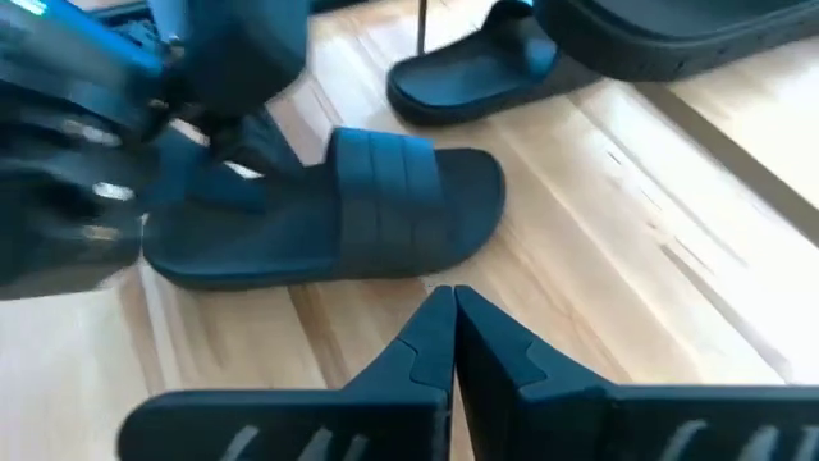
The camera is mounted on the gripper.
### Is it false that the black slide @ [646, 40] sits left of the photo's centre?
Yes.

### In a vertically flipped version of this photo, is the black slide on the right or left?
Right.

